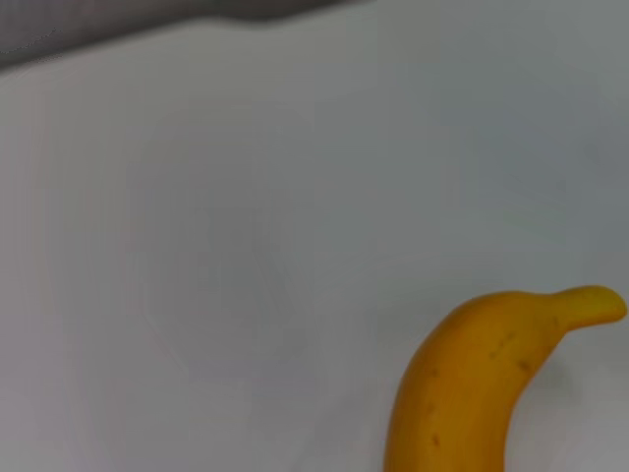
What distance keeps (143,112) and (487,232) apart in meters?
0.23

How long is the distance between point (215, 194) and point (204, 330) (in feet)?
0.28

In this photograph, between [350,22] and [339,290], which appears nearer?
[339,290]

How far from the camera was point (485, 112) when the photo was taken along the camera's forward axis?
0.36 meters

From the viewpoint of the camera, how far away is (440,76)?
37.9 centimetres

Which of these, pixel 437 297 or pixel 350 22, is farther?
pixel 350 22

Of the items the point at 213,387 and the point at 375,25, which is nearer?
the point at 213,387

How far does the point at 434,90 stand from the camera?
375 mm

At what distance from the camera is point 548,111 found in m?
0.36

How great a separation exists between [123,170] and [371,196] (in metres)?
0.15

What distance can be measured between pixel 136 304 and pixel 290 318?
85 millimetres

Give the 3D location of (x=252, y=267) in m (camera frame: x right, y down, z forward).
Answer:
(-0.030, 0.016, 0.325)

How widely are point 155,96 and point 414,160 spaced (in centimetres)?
17.5

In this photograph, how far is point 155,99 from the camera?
395mm

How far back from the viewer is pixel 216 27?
0.42 meters

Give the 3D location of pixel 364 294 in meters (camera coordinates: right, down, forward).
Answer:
(0.029, 0.029, 0.309)

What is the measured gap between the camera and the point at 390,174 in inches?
13.60

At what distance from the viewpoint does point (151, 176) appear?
0.37 m

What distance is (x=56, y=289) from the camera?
0.33 metres

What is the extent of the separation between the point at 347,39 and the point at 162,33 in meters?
0.13

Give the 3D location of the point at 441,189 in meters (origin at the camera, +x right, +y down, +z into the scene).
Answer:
(0.075, -0.028, 0.335)
